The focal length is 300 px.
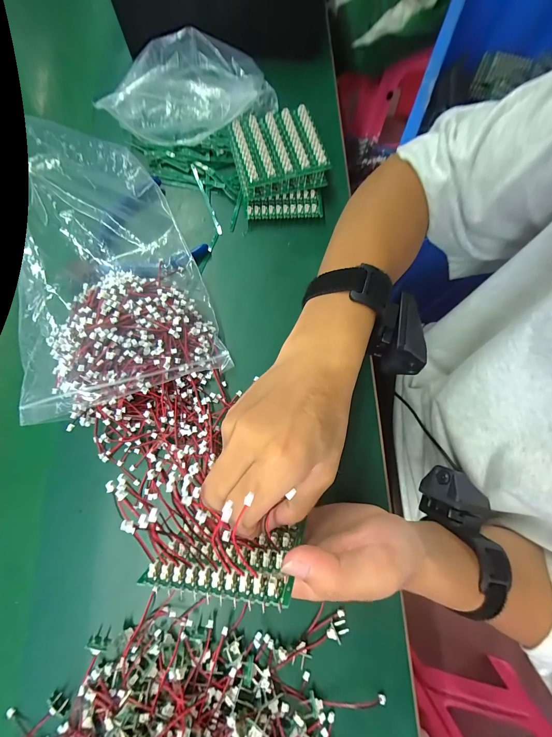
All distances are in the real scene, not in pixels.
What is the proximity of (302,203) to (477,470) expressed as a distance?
1.059 feet

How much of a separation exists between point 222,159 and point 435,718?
1.076 meters

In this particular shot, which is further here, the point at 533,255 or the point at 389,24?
the point at 389,24

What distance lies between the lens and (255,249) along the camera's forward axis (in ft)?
1.044

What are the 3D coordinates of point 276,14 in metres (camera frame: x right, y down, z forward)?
(0.001, -0.499, 0.418)

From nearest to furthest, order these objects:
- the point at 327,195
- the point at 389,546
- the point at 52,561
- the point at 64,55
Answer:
the point at 389,546
the point at 327,195
the point at 64,55
the point at 52,561

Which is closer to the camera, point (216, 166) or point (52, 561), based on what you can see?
point (216, 166)

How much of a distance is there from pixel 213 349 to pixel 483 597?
10.90 inches

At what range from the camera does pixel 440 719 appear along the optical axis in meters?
0.618

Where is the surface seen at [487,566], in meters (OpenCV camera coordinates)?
(0.151, 0.142, 0.212)

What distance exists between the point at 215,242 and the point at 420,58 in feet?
3.664

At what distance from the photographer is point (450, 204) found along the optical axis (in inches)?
9.42

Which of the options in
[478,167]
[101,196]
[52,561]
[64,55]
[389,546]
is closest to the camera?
[389,546]

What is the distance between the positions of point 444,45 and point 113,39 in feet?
1.690

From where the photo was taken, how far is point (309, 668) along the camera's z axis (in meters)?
0.227

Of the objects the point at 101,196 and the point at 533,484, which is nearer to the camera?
the point at 533,484

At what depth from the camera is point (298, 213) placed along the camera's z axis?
0.313 m

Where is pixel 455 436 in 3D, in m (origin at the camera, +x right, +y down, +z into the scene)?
(0.187, 0.071, 0.309)

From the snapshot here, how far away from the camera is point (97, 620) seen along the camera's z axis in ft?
0.782

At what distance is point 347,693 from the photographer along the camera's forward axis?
22.3cm

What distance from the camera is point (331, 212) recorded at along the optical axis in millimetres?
328

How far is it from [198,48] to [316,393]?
0.370 meters

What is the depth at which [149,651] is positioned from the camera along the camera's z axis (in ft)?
0.731
